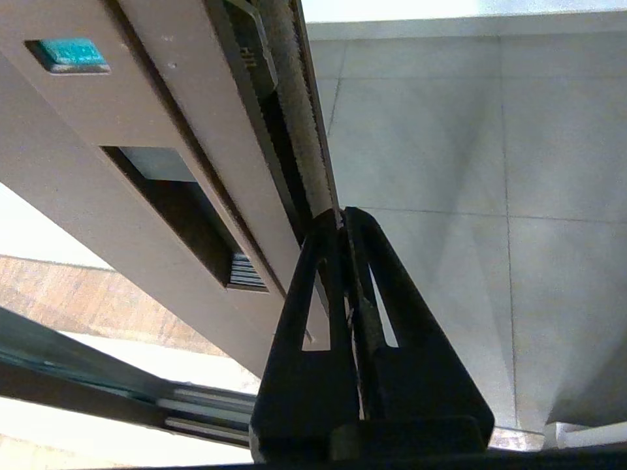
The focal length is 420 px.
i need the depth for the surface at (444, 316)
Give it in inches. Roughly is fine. 44 in.
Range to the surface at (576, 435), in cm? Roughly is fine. 89 cm.
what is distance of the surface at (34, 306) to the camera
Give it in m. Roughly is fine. 1.29 m.
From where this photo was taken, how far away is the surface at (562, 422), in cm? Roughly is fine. 97 cm.
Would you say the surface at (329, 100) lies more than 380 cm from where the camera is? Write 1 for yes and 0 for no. 0
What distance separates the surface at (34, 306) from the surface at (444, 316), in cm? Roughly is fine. 124 cm.
